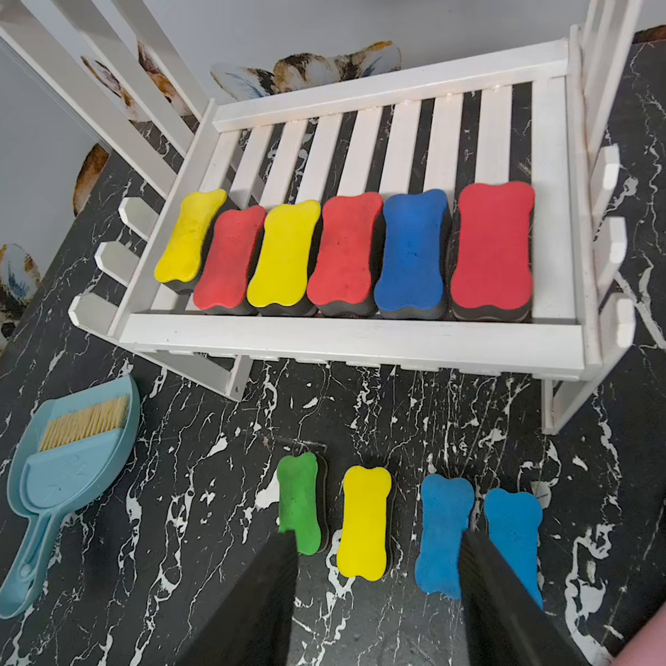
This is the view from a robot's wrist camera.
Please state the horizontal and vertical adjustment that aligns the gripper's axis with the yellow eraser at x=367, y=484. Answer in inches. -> left 0.4 inches / down 5.4 inches
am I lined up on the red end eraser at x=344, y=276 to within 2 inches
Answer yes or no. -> yes
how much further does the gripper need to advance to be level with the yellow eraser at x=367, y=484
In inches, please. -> about 5.9 inches
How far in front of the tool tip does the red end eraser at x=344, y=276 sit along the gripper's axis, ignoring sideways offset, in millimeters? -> about 132 millimeters
